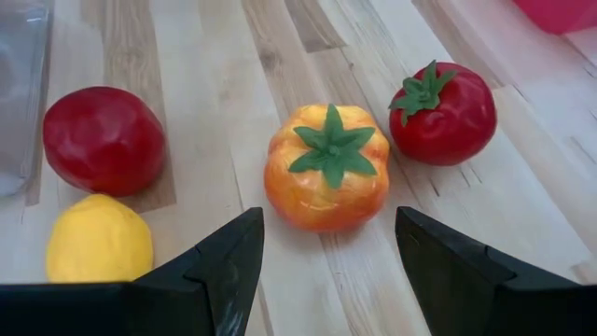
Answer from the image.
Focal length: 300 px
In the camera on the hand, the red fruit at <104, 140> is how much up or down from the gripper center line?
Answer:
I'd say 1.2 centimetres up.
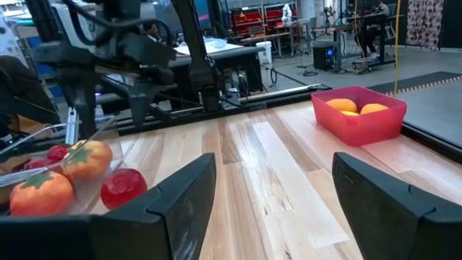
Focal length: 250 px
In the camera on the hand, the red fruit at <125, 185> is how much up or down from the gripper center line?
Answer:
I'd say 16.2 centimetres down.
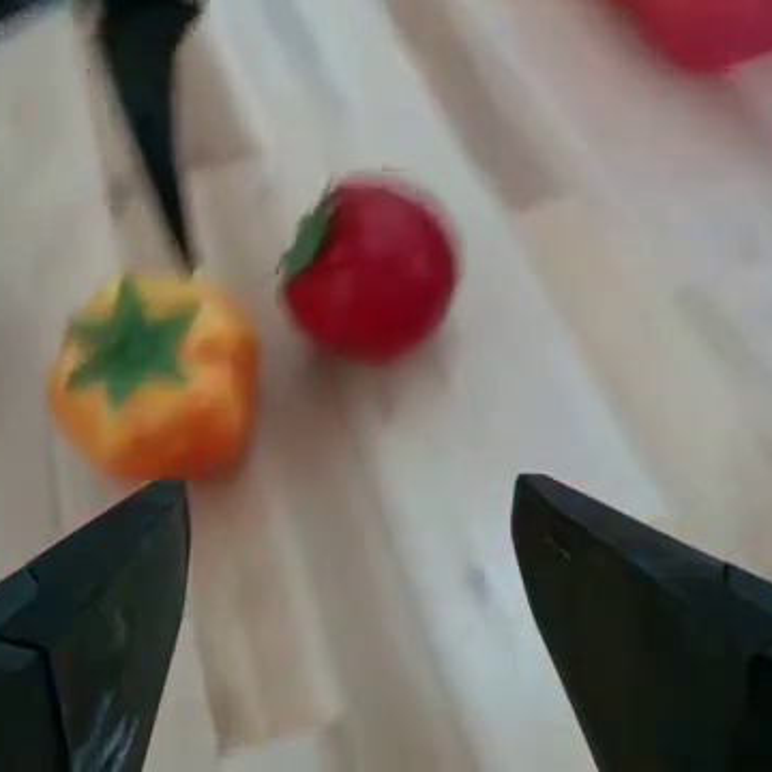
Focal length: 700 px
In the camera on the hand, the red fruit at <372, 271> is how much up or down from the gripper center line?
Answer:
I'd say 1.1 centimetres up.
